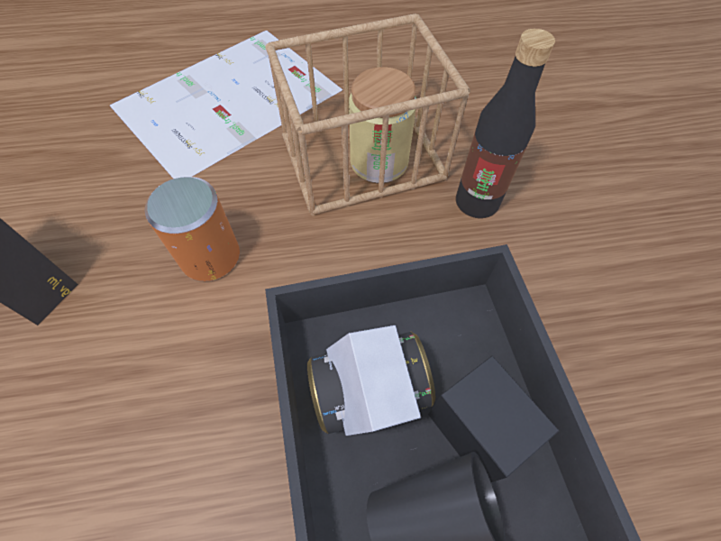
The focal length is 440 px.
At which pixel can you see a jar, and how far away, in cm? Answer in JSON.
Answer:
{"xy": [369, 132], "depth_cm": 53.2}

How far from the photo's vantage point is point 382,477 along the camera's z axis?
42.7 centimetres

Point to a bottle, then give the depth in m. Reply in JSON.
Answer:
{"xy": [504, 130], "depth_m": 0.460}

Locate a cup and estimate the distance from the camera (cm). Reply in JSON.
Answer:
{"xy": [438, 506], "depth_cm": 32.7}

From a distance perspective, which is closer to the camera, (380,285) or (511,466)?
(511,466)

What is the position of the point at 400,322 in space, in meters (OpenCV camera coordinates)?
(0.046, 0.059, 0.507)

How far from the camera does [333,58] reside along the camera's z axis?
0.749 meters

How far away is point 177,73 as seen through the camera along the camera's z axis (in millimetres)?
726

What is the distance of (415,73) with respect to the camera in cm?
73.0

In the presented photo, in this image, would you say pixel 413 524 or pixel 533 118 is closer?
pixel 413 524

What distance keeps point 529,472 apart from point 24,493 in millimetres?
485

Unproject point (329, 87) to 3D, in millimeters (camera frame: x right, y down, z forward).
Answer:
(-50, -293, 711)

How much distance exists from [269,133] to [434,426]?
469mm

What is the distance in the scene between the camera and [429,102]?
0.481m

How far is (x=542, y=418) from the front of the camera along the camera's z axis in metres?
0.375

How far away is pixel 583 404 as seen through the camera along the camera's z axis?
0.466 meters

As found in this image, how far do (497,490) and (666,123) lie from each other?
0.606 meters

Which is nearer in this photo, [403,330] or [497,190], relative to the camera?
[403,330]

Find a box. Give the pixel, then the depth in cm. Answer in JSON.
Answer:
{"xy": [373, 380], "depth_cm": 36.2}

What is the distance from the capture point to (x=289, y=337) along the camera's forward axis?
19.59 inches

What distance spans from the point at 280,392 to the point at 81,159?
1.593ft
